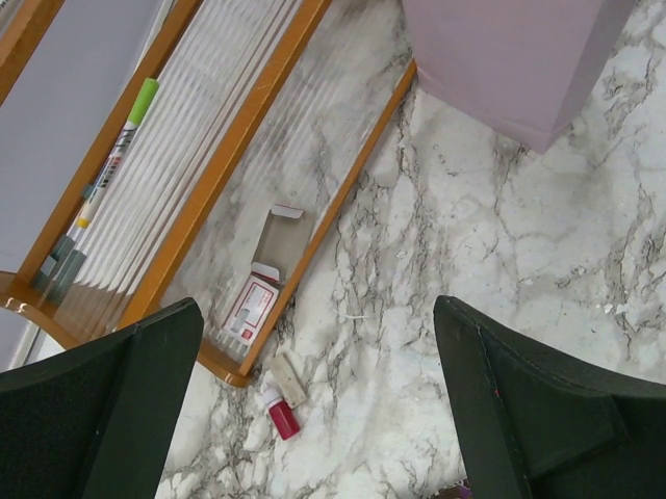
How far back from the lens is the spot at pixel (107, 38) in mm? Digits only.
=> 559
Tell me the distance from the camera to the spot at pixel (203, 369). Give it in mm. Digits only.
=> 460
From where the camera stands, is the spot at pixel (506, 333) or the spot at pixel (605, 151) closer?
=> spot at pixel (506, 333)
